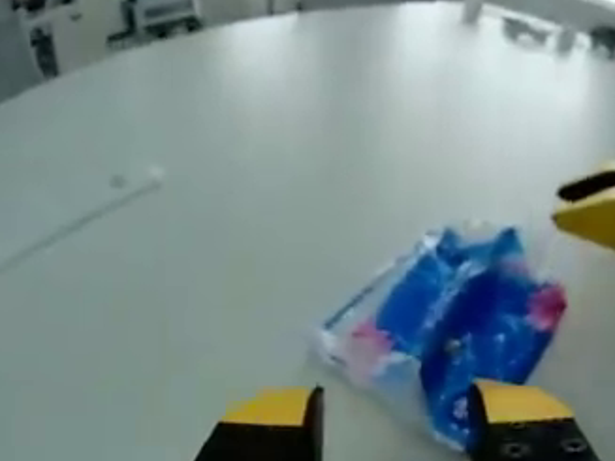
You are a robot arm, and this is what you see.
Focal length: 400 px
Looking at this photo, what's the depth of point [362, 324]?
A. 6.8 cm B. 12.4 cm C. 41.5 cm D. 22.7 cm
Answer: D
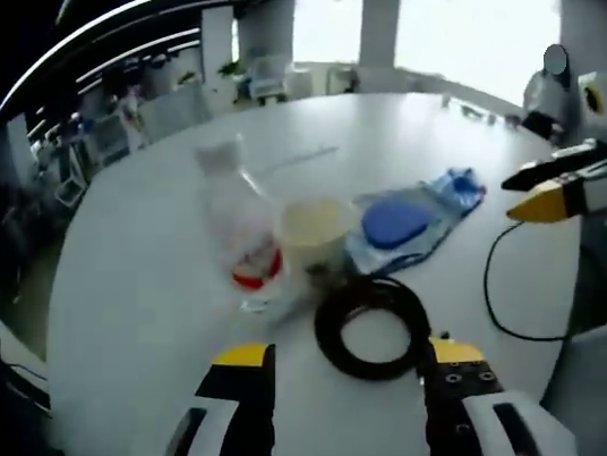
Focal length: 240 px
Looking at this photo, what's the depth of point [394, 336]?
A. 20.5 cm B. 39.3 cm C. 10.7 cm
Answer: A
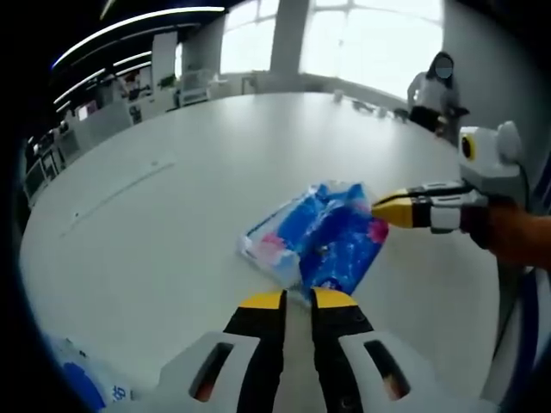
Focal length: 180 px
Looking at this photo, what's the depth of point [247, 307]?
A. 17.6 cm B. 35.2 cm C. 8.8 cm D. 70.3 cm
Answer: C
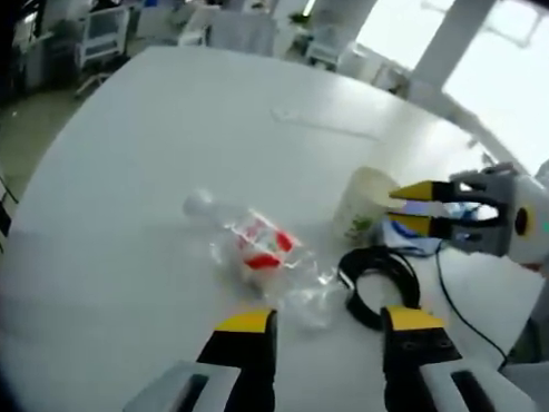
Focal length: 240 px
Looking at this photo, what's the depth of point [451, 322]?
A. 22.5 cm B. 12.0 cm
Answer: A
